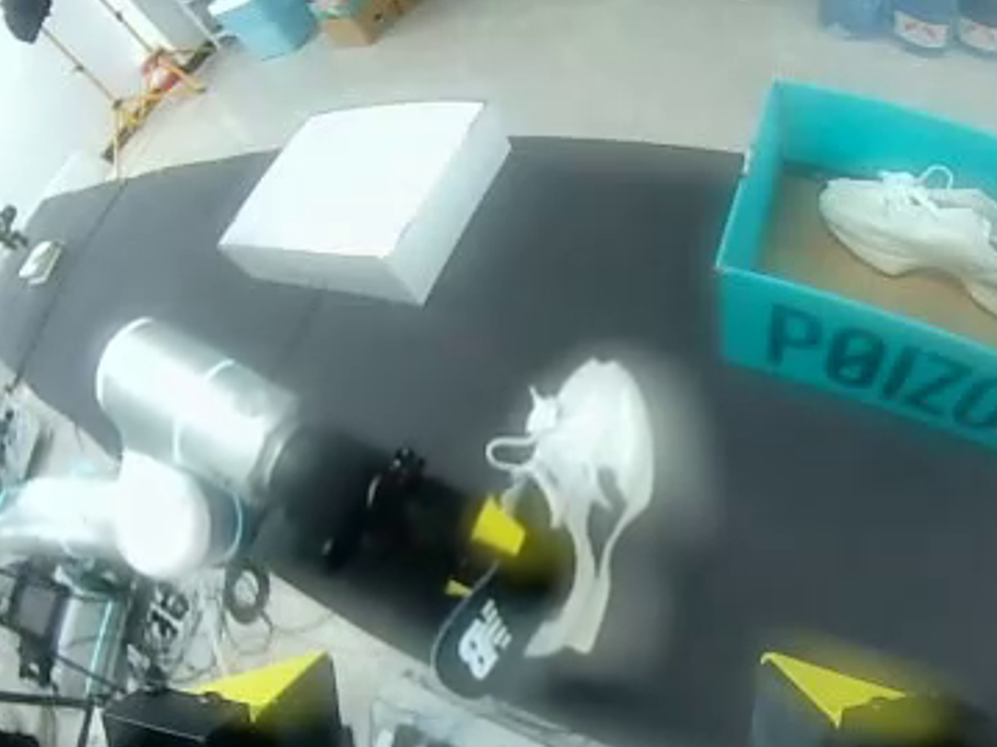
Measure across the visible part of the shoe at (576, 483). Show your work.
Actual span ≈ 21.8 cm
Endpoints: (558, 390), (603, 614)
Apparent span = √((603 - 558)² + (614 - 390)²) = 228 px
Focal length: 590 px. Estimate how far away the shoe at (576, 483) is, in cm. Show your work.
Distance = focal length · actual span / apparent span = 590 · 21.8 / 228 = 56.4 cm
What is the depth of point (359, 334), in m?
0.742
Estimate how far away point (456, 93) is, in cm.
208.8
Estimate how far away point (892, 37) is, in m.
1.579
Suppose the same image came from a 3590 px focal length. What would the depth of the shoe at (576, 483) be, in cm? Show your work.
Distance = focal length · actual span / apparent span = 3590 · 21.8 / 228 = 343.3 cm
